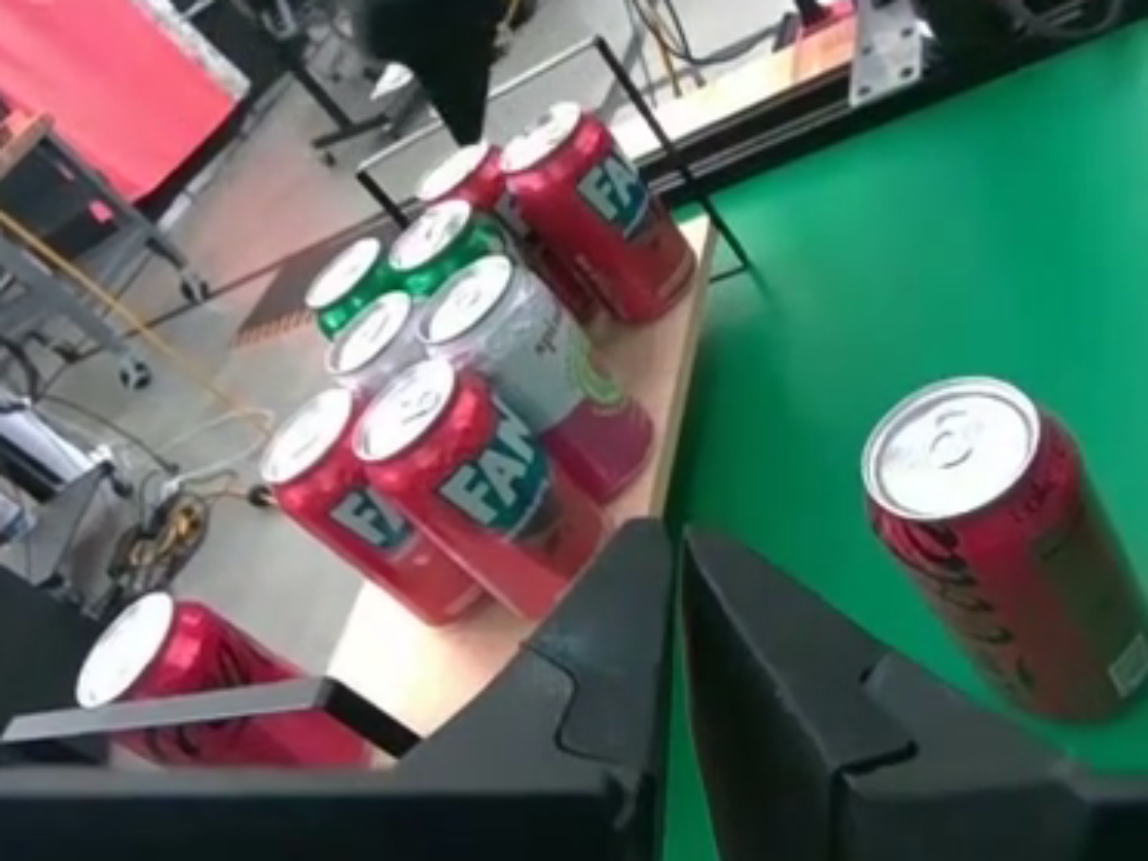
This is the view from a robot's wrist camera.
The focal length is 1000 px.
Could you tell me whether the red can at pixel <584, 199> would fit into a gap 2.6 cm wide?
Nope
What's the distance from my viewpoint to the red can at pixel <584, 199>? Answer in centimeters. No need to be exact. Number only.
54
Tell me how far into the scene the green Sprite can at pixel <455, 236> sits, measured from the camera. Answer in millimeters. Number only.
517
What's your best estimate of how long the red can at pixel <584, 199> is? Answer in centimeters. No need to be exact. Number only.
13
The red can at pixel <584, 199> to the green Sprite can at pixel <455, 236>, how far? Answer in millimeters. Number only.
76
